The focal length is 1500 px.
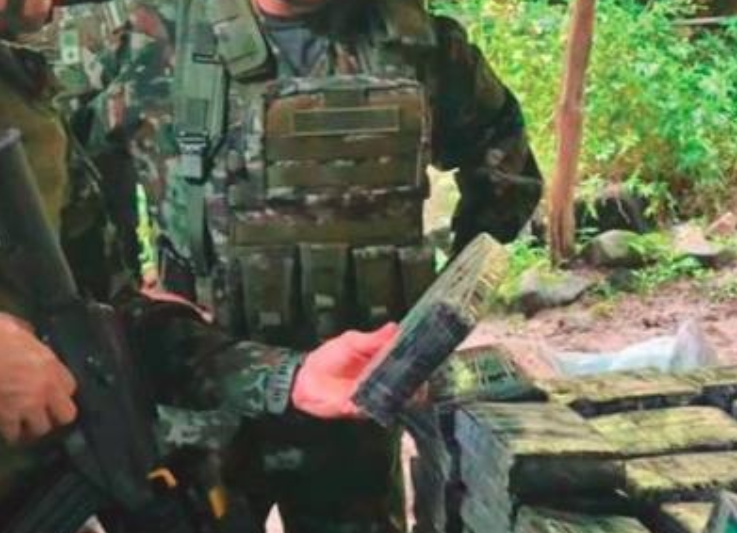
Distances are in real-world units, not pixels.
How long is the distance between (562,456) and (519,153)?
1.18 m

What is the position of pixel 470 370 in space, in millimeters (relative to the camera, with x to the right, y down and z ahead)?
(158, 161, 2331)

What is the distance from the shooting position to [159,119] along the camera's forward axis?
8.78 feet

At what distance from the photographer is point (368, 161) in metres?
2.61

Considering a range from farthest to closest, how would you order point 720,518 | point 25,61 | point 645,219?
point 645,219 > point 25,61 > point 720,518

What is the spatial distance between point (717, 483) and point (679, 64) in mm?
6646

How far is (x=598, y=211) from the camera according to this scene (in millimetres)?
7231

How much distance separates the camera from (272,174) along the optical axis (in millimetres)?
2597

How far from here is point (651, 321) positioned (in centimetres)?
601

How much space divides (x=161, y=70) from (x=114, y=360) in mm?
961

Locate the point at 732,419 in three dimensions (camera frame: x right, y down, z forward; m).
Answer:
(0.53, 0.22, 2.17)

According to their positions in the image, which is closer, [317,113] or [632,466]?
[632,466]

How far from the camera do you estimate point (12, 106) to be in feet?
6.01

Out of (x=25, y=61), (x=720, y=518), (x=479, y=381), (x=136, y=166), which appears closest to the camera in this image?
(x=720, y=518)

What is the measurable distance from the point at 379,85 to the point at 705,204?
5.30 m

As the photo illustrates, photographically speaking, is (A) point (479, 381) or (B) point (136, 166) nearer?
(A) point (479, 381)

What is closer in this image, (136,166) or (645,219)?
(136,166)

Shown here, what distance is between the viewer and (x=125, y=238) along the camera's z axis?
2772 millimetres

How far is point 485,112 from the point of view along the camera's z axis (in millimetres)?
2894

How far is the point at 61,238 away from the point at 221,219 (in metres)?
0.71

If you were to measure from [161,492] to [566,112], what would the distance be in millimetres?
4590

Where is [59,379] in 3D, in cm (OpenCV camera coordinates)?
(-34, 12, 169)

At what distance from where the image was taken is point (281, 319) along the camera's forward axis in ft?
8.65
